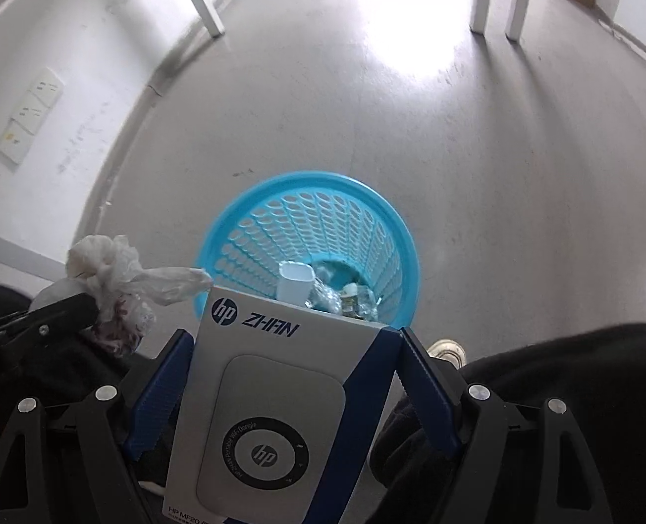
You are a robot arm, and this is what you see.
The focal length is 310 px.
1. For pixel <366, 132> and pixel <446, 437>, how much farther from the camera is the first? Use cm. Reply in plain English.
Seen from the camera, pixel <366, 132> lies further off than pixel <446, 437> by about 61.5 centimeters.
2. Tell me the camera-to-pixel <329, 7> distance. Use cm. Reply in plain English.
Pixel <329, 7> sits 89.5 centimeters from the camera.
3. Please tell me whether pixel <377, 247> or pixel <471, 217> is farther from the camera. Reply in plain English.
Checking pixel <377, 247> against pixel <471, 217>, the farther from the camera turns out to be pixel <471, 217>.
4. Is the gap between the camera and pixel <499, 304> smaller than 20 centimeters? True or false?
False
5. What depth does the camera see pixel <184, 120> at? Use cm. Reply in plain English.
The z-distance from the camera to pixel <184, 120> is 79.6 centimeters.
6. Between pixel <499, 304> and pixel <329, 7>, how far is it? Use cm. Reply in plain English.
The segment joining pixel <329, 7> and pixel <499, 304> has a length of 119.0 centimeters.
